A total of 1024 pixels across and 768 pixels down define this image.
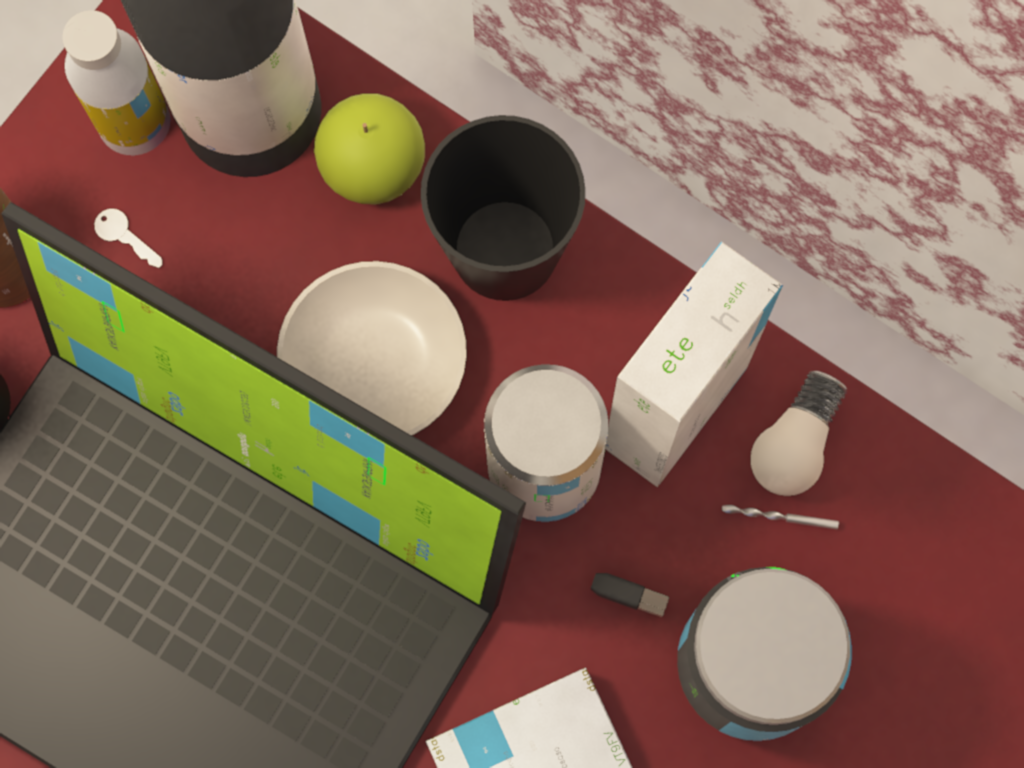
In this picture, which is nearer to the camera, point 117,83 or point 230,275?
point 117,83

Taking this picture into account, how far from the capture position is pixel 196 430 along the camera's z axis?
1.16 m

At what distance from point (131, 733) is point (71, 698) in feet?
0.13

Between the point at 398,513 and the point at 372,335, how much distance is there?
0.509 ft

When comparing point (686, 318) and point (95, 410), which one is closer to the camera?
point (686, 318)

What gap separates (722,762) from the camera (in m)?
1.15

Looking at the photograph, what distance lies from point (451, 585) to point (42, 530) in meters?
0.24

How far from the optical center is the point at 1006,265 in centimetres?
175.8

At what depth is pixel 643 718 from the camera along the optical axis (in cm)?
115.3

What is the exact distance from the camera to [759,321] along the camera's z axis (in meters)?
1.05

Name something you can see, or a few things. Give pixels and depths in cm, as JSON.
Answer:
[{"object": "jar", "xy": [764, 654], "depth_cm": 106.5}, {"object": "bulb", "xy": [798, 438], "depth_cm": 115.1}]

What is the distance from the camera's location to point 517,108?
7.005ft

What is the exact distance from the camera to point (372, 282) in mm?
1200

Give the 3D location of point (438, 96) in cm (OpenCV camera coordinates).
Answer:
(-7.8, -30.5, 213.9)

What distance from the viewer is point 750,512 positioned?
3.863 feet

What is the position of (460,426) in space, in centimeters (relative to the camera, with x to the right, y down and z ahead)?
(-3.1, 2.5, 119.4)

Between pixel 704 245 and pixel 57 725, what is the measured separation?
1.11 meters

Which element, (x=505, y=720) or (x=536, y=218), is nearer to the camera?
(x=505, y=720)
